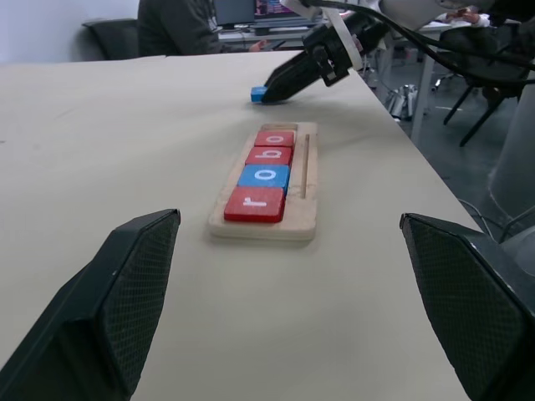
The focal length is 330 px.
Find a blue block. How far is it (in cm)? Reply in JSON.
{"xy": [266, 175], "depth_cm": 21.3}
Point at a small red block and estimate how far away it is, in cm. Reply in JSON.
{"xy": [252, 205], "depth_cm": 18.4}
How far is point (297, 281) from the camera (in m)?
0.15
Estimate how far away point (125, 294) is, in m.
0.07
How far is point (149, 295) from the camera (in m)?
0.08
